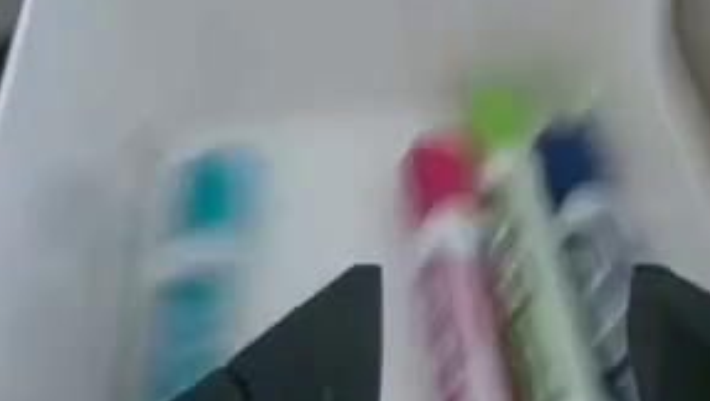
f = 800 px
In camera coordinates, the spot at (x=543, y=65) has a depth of 22.4 centimetres.
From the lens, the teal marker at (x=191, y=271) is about 20.8 centimetres away.
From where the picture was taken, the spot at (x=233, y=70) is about 24.6 centimetres away.
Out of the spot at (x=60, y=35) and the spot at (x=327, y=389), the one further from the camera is the spot at (x=60, y=35).
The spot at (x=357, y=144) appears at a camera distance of 23.6 centimetres.
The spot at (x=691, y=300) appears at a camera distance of 9.0 centimetres.
